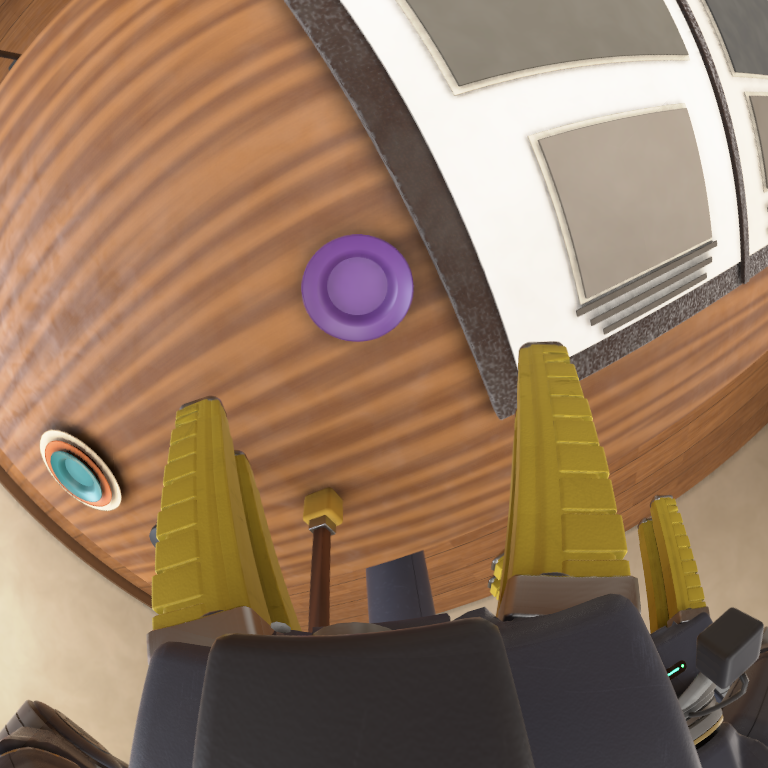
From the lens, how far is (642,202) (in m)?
0.248

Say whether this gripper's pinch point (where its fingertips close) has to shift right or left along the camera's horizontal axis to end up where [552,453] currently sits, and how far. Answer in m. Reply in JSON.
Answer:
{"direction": "right", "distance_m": 0.046}

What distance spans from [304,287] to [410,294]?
9.5 centimetres

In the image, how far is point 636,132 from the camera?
21.1 cm

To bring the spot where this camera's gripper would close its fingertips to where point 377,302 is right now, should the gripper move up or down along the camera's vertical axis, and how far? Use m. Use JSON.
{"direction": "up", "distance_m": 0.088}

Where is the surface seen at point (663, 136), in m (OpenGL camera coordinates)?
(0.285, 0.252, -0.209)

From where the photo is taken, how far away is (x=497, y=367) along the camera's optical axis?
34.8 cm

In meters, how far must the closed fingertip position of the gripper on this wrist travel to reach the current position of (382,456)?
0.289

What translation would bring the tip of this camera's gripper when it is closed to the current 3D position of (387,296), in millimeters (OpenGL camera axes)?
(8, 93, -171)

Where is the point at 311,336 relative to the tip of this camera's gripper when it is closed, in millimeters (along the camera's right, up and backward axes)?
(-67, 59, -192)

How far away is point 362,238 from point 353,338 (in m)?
0.093

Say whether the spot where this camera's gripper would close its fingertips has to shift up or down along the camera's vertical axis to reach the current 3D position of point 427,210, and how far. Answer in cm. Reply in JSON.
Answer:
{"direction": "up", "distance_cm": 15.7}

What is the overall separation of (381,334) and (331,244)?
0.313 feet

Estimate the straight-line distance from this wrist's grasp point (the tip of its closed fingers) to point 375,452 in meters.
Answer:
0.283

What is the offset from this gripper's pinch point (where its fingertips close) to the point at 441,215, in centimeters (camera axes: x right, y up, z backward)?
(5.3, 15.4, -12.2)

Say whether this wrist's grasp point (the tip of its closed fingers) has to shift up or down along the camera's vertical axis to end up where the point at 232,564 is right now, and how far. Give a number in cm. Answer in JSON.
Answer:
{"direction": "down", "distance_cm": 2.8}

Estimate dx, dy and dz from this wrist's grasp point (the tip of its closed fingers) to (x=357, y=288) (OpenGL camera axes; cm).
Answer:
(-2.0, 10.0, -16.7)

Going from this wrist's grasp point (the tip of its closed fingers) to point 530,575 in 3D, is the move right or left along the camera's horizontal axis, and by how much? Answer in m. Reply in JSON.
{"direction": "right", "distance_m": 0.030}

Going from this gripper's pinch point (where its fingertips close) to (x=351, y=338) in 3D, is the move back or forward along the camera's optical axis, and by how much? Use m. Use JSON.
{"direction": "forward", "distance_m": 0.178}

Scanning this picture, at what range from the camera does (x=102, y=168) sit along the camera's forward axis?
0.220m
